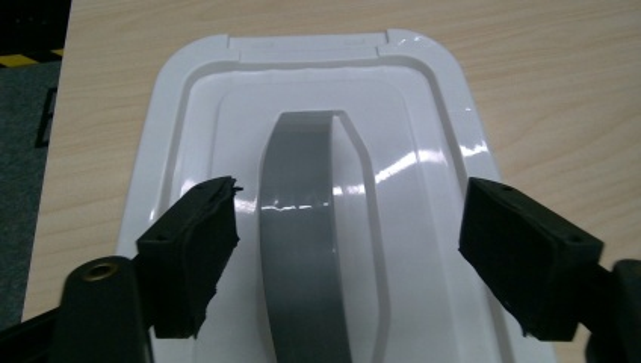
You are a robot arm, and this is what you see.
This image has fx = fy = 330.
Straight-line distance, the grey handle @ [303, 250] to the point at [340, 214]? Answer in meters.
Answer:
Approx. 0.049 m
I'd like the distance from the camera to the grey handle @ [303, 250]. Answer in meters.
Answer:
Approx. 0.104 m
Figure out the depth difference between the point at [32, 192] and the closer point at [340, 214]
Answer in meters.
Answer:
Approx. 0.672 m
